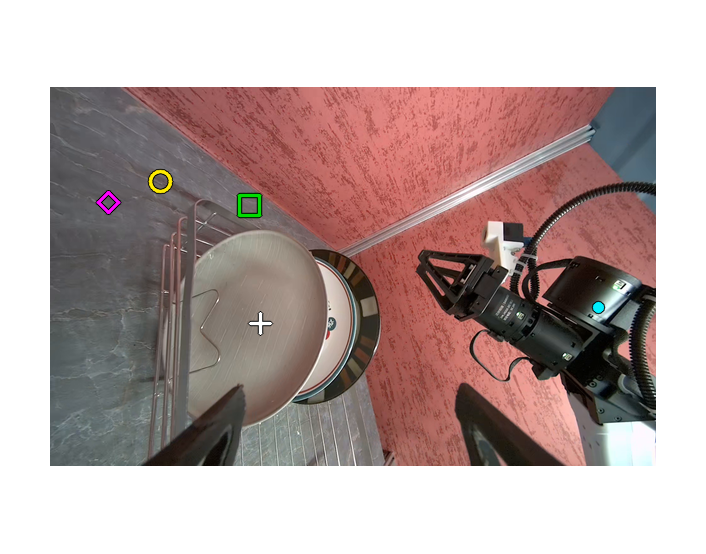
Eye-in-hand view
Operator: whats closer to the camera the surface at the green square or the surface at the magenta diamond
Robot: Between the surface at the green square and the surface at the magenta diamond, the lens is nearest to the surface at the magenta diamond.
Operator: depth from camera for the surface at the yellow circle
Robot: The image puts the surface at the yellow circle at a depth of 33.2 cm.
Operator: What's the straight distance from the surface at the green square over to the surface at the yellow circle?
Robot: The distance from the surface at the green square to the surface at the yellow circle is 18.5 cm.
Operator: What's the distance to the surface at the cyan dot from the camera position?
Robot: From the viewpoint of this photo, the surface at the cyan dot is 22.3 cm away.
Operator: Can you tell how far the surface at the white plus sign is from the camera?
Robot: Along the camera's viewing axis, the surface at the white plus sign is 24.5 cm out.
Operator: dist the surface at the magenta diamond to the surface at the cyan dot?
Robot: The distance from the surface at the magenta diamond to the surface at the cyan dot is 57.3 cm.
